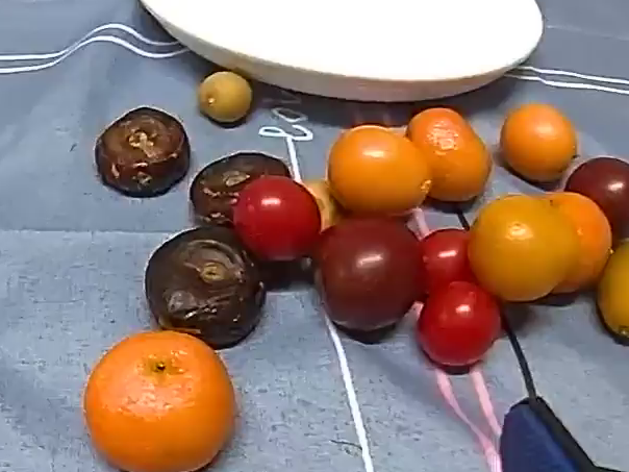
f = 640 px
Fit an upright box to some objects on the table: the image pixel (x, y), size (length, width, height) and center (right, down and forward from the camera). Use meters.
1. red cherry tomato: [458, 322]; [0.028, 0.021, 0.024]; [0.051, 0.034, 0.222] m
2. red cherry tomato: [275, 218]; [0.030, 0.023, 0.036]; [-0.014, 0.001, 0.234] m

